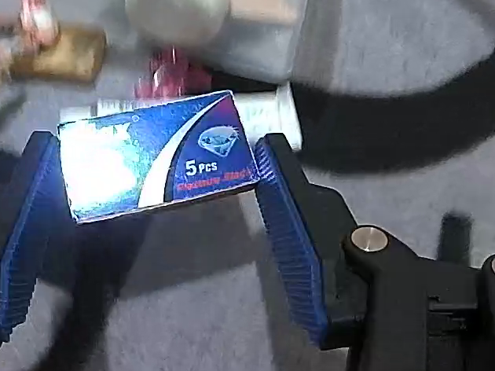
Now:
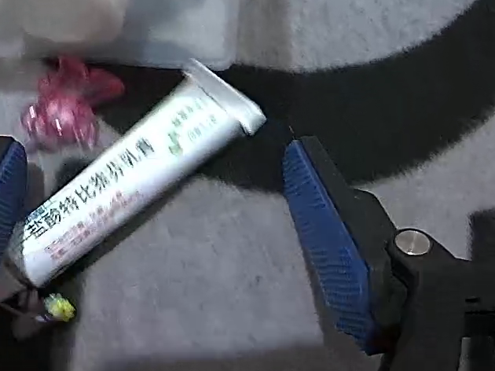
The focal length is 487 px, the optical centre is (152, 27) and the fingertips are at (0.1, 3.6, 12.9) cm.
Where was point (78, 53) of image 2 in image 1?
[178, 53]
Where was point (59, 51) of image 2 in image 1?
[164, 49]
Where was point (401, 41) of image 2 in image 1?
[414, 82]
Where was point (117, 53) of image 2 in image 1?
[206, 56]
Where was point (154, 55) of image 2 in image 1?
[232, 63]
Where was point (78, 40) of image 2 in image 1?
[181, 42]
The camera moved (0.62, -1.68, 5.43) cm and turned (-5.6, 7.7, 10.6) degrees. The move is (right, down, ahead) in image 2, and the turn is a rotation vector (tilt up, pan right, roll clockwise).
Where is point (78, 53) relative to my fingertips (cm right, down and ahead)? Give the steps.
Match in image 1: (178, 53)
Lens distortion: small
Corrected for the turn = (178, 53) rotated by (5.6, -7.7, -10.6) degrees = (113, 6)
Disparity in y = 6 - 53 = -47 px
Pixels from centre = 6 - 27 = -21 px
Depth = (focal length × move down - pixels from centre × move ahead) / disparity = (487 × (-1.68) - (-21) × 5.43) / (-47) = (-818.16 - (-114.03)) / (-47) = -704.13 / (-47) = 15.0 cm
Right of the camera = (x - centre x) × depth / focal length = (78 - 152) × 15.0 / 487 = -2.3 cm
Down from the camera = (y - centre y) × depth / focal length = (53 - 27) × 15.0 / 487 = 0.8 cm
From the fingertips = (right, down, depth) - fingertips = (-2.3, 0.8, 15.0) - (0.1, 3.6, 12.9) = (-2.4, -2.8, 2.1) cm
Would the fingertips close on that exact spot? no
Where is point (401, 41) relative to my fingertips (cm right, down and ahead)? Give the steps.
Match in image 1: (414, 82)
Lens distortion: too large to triangulate
Depth by eye ≈ 13.6 cm
Right of the camera ≈ 7.7 cm
Down from the camera ≈ 0.4 cm
From the fingertips = (right, down, depth) - fingertips = (7.7, 0.4, 13.6) - (0.1, 3.6, 12.9) = (7.6, -3.2, 0.7) cm
Would the fingertips close on that exact spot? no
